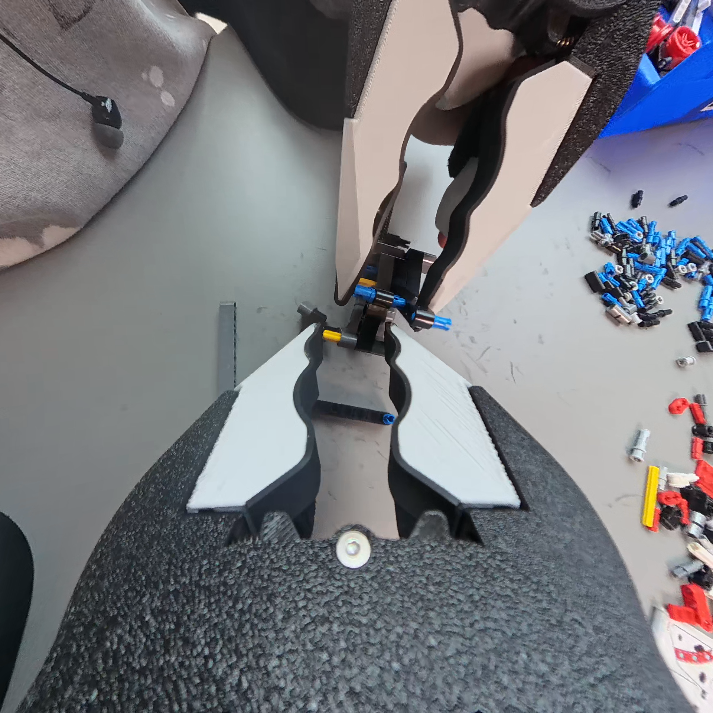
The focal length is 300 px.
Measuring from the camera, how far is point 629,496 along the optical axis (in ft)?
0.661

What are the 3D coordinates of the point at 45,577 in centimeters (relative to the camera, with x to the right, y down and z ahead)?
(-14.2, 10.1, 13.7)

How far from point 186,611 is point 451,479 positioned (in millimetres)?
53

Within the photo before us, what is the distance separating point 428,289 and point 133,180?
0.194 metres

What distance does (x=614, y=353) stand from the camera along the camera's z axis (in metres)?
0.225

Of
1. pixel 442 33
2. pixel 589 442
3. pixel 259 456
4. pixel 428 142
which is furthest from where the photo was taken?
pixel 589 442

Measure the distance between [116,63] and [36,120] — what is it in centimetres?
4.8

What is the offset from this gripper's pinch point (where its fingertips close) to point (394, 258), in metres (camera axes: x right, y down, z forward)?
(0.020, -0.037, 0.006)

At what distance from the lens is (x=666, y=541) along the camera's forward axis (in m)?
0.199

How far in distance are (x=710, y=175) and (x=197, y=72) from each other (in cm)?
45.9

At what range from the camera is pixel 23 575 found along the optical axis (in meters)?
0.132

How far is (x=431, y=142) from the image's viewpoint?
160 mm

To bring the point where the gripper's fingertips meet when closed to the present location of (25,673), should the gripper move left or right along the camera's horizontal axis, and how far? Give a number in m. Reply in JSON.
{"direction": "left", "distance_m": 0.143}

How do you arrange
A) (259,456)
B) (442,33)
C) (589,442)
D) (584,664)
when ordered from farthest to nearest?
(589,442), (442,33), (259,456), (584,664)

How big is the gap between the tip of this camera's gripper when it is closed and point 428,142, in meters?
0.108

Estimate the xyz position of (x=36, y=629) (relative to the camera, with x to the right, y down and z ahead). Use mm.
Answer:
(-142, 121, 133)

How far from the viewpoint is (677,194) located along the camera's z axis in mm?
276

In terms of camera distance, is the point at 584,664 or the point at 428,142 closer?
the point at 584,664

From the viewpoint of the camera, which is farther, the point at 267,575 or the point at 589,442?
the point at 589,442

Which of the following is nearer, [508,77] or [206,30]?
[508,77]

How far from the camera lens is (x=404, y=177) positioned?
0.223m

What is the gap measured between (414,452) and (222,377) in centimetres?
12.6

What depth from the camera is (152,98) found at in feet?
0.564

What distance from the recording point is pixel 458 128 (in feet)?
0.480

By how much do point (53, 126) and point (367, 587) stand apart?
0.225 metres

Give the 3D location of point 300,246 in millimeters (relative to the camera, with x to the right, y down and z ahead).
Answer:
(-37, -72, 196)

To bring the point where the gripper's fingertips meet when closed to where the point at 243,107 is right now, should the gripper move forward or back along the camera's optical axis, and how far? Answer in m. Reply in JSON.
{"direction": "forward", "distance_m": 0.057}
